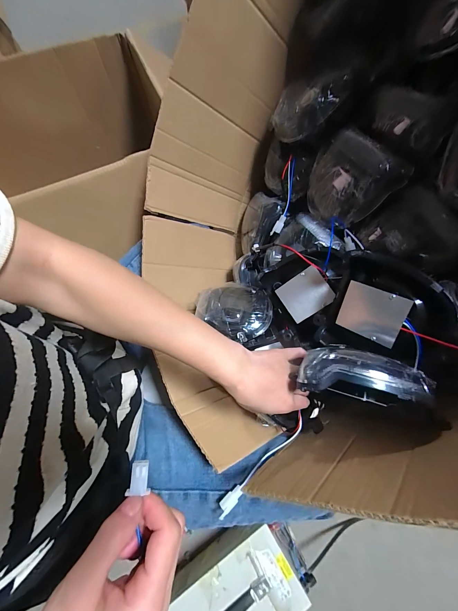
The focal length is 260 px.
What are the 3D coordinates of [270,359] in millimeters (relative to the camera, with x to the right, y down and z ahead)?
(48, 62, 297)

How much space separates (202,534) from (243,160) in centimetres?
88.8

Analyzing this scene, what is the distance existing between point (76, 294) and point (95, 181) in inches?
17.41

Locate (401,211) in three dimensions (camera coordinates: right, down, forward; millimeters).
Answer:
(247, -134, 371)

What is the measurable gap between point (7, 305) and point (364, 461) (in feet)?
1.13

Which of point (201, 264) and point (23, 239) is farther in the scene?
point (201, 264)

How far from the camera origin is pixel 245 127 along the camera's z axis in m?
0.47

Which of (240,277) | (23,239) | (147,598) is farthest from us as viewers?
(240,277)

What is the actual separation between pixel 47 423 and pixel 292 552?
1.975ft

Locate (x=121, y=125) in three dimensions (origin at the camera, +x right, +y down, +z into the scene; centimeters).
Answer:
(-34.0, -57.1, 82.1)

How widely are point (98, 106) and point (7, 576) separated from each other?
0.99 m

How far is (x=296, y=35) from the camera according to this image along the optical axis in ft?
1.29

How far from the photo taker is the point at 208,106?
40.9cm

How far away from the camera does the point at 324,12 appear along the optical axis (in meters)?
0.35

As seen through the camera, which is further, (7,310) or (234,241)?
(234,241)

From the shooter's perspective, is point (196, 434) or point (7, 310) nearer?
point (7, 310)

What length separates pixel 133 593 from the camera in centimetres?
14.3

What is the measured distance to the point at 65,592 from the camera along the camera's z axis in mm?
137

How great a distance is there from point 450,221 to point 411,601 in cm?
82.4

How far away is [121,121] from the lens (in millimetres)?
810

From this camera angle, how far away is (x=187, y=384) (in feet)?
1.32

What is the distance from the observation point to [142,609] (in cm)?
13.8

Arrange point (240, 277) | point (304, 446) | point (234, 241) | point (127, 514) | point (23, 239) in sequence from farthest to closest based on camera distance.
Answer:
point (234, 241), point (240, 277), point (304, 446), point (23, 239), point (127, 514)
